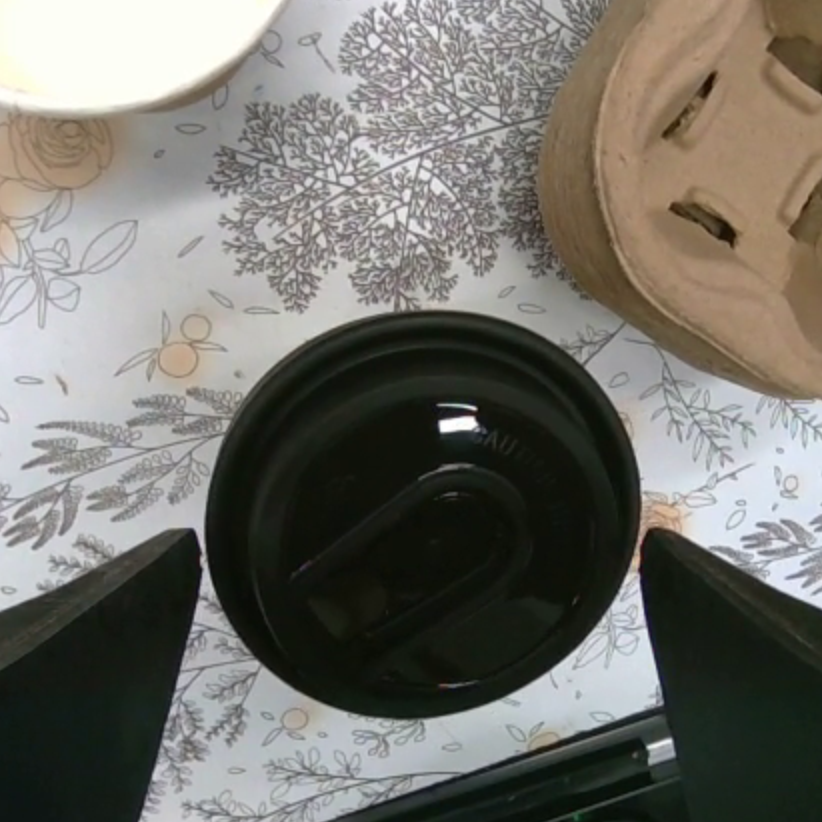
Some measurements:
Measure how far the lid is from the gripper's fingertips. I need it in m. Return JSON.
Answer:
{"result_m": 0.009}
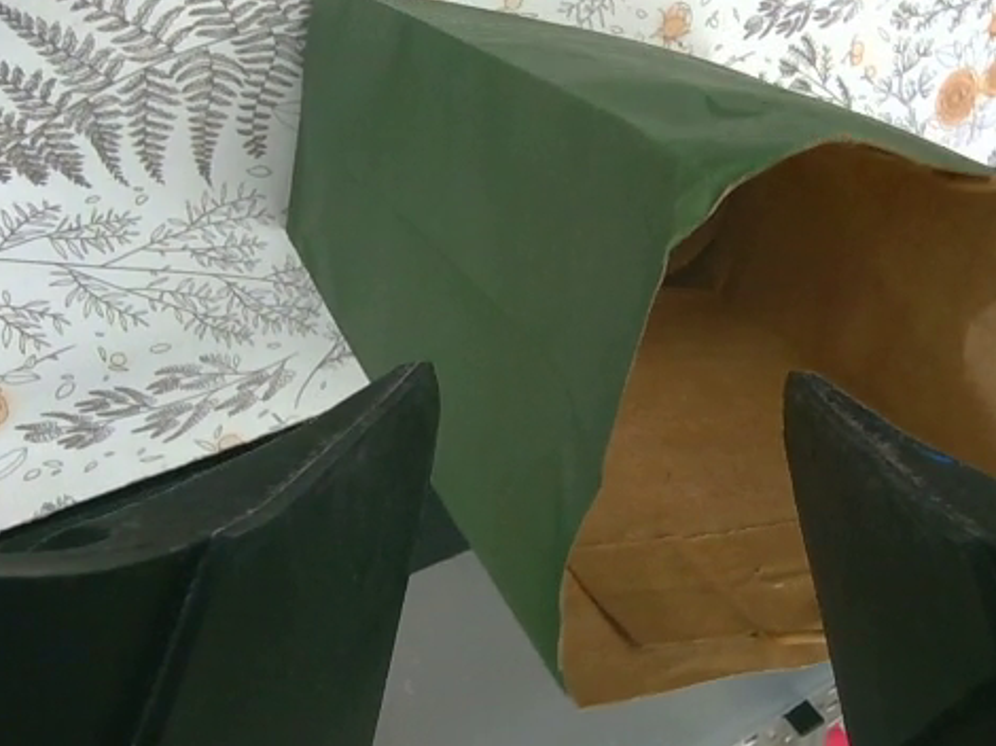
Measure how far the green bag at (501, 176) is from the gripper's fingertips. I need it in m. Return JSON.
Answer:
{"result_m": 0.069}
